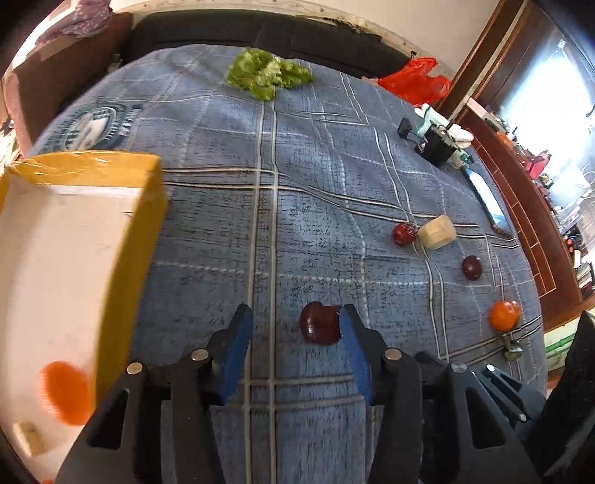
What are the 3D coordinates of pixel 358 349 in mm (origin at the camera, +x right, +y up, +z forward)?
(24, -39, 81)

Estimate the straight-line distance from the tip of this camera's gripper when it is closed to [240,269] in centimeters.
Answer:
4.5

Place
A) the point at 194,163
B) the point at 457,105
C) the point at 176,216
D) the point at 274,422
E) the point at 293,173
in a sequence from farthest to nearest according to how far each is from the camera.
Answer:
the point at 457,105 → the point at 293,173 → the point at 194,163 → the point at 176,216 → the point at 274,422

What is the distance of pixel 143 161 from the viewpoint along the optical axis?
0.386 feet

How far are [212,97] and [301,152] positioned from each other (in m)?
0.149

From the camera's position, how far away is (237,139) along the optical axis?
0.200 meters

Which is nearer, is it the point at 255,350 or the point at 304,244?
the point at 255,350

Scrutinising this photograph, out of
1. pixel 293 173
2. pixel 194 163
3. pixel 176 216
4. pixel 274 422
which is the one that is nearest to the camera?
pixel 274 422

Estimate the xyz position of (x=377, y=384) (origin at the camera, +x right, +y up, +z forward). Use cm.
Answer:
(2.6, -4.3, 6.1)

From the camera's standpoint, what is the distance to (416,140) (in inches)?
13.20

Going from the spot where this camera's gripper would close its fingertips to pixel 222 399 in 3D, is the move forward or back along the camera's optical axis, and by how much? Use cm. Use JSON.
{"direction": "back", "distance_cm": 6.8}

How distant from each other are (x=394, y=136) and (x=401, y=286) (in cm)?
26.0

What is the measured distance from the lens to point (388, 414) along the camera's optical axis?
47mm

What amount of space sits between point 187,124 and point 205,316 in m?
0.194

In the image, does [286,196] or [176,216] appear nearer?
[176,216]

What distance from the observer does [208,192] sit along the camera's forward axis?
0.546ft

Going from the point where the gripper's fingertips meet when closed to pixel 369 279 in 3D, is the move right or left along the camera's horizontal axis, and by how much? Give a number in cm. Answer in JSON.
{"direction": "right", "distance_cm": 5.6}

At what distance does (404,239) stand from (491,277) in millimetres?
173

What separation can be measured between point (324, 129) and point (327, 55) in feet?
3.816

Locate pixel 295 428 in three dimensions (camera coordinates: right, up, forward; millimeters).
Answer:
(0, -105, 105)

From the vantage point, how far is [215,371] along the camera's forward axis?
7.0 cm

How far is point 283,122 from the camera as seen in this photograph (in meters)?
0.232

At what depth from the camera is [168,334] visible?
11.2 centimetres

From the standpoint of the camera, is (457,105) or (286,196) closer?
(286,196)

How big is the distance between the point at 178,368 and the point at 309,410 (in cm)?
8.7

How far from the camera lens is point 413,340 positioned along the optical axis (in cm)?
15.3

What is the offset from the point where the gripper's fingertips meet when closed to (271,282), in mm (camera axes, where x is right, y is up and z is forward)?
(-16, 14, 16)
